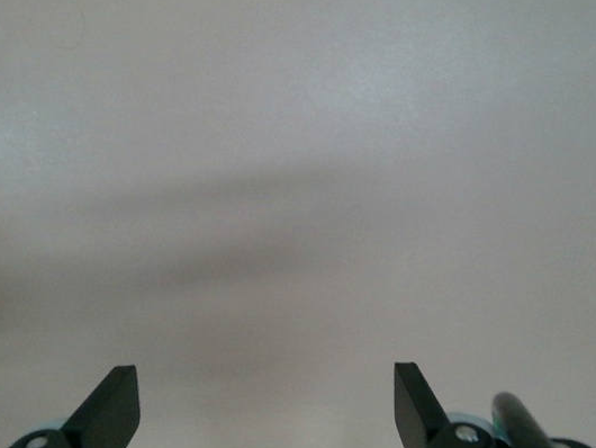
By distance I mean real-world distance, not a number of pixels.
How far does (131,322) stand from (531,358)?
0.56 metres

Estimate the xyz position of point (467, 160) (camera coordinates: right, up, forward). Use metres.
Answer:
(0.212, 0.080, 0.543)

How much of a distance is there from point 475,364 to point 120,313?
1.632ft

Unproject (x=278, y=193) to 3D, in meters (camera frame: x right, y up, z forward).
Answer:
(-0.026, 0.040, 0.563)

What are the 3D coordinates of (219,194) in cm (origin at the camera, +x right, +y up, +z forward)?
(-10.2, 3.9, 56.8)

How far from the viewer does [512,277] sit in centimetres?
57.3

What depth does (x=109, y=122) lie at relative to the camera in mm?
554

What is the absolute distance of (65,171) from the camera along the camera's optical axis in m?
0.57

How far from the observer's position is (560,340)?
58.8cm

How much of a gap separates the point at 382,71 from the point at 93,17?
363 mm

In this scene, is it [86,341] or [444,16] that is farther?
[86,341]

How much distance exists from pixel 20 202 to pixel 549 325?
0.73m

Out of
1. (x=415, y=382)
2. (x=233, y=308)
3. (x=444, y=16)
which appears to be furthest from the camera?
(x=233, y=308)

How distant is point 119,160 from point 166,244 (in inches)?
4.99

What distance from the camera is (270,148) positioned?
55.1 centimetres

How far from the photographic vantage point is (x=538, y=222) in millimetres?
555

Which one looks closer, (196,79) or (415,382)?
(415,382)

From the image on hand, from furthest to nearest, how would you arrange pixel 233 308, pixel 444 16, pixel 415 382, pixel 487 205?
pixel 233 308, pixel 487 205, pixel 444 16, pixel 415 382

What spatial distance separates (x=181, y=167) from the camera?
0.56 metres

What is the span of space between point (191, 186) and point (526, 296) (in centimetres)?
46.5

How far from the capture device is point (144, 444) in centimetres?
65.6

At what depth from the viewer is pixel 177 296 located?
0.60m
